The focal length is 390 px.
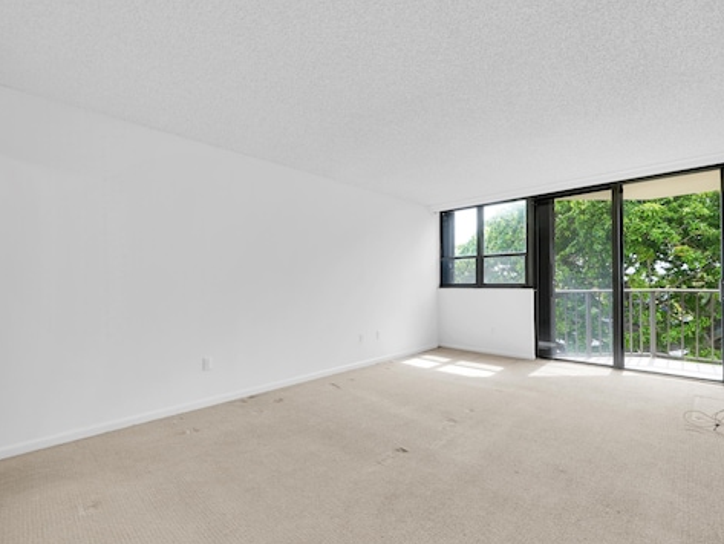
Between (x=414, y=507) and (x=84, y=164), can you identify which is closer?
(x=414, y=507)

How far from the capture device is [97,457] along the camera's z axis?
240 cm

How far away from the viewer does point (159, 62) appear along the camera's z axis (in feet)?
7.29

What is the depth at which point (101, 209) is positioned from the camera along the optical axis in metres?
2.82

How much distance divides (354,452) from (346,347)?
2.28m

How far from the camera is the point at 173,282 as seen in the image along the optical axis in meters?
3.19

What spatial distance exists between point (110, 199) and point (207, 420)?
1.82 m

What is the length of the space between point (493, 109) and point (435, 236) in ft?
11.8

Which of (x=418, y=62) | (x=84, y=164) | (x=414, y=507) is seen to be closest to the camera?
(x=414, y=507)

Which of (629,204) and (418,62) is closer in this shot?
(418,62)

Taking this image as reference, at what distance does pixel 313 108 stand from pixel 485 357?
411cm

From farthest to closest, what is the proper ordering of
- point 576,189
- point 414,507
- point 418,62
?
point 576,189, point 418,62, point 414,507

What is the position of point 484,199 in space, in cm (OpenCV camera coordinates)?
(174, -102, 560)

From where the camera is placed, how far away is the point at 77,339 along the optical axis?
105 inches

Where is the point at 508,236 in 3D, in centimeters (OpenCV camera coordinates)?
(211, -50, 566)

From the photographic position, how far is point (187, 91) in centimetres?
255

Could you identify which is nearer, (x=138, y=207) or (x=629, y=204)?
(x=138, y=207)

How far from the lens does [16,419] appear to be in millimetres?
2413

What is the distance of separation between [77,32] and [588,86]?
289cm

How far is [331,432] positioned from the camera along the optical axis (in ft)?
9.24

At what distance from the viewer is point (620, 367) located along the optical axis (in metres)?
4.67

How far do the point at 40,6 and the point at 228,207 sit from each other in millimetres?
1929

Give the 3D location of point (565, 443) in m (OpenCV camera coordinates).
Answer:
(1.35, 1.14, 2.61)
